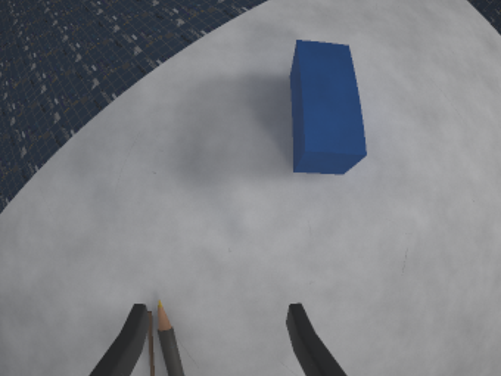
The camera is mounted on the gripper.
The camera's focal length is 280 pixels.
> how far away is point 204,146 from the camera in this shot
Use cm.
23.2 centimetres.
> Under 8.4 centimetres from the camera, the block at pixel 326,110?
No
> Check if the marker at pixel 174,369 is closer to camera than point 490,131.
Yes
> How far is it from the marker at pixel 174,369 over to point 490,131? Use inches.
approx 16.2 inches
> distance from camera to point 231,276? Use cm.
Approximately 20.9 centimetres.
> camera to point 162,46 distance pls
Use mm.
1108 millimetres, roughly.
